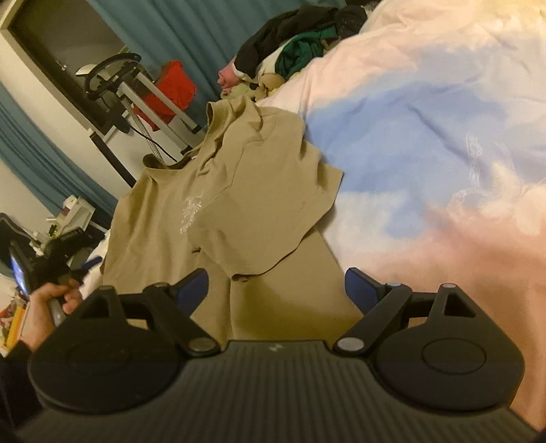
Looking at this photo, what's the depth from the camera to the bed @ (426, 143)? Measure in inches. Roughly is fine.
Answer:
8 in
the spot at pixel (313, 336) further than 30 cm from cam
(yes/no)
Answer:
No
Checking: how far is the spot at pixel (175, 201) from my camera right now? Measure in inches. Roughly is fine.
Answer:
15 in
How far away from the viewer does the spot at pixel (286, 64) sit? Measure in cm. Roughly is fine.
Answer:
90 cm
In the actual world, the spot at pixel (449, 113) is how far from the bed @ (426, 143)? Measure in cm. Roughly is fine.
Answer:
5 cm
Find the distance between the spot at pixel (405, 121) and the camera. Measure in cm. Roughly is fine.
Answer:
22 cm
